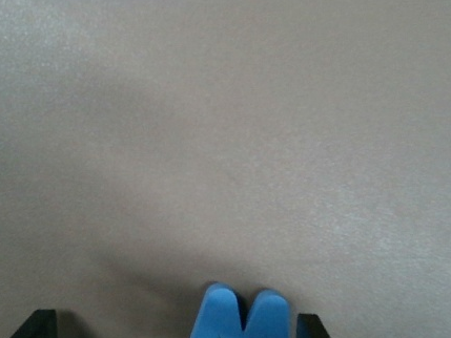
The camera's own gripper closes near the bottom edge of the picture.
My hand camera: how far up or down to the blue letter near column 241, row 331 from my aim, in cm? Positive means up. +1
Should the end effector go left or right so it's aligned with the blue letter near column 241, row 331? right
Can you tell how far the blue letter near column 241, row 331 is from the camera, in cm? 15
